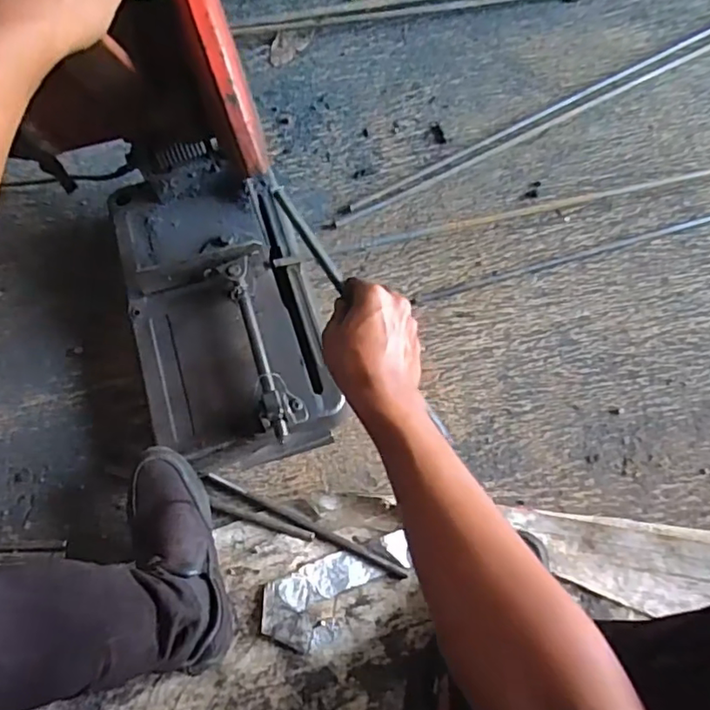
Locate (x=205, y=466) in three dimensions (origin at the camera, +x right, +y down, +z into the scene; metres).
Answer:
(-0.193, 0.145, 0.733)

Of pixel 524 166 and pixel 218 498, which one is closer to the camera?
pixel 218 498

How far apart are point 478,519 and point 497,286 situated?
0.58 metres

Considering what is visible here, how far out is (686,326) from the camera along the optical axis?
84.4 centimetres

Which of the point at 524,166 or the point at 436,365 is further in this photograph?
the point at 524,166

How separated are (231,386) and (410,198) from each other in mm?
430

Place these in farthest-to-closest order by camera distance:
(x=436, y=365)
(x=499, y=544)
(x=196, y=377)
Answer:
(x=436, y=365), (x=196, y=377), (x=499, y=544)

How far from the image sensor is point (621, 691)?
0.966ft

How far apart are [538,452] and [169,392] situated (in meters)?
0.51

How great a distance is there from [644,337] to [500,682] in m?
0.67

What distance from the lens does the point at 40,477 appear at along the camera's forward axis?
777mm

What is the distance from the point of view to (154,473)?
2.213 ft

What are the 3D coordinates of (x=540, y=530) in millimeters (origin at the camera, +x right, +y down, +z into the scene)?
(243, 229, 741)

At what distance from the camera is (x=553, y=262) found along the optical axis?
0.89m

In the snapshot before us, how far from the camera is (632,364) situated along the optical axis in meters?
0.83

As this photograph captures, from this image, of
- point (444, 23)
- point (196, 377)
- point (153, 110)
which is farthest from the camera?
point (444, 23)

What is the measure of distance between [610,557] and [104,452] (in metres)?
0.69

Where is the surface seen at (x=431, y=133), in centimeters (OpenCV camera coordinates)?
(13.1, -38.0, 97.3)

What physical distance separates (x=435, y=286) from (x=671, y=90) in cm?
57.1

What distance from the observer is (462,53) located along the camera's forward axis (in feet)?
3.40

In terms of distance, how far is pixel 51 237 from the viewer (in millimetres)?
896

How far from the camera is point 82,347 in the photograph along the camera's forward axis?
838mm

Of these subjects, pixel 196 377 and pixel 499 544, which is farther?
pixel 196 377
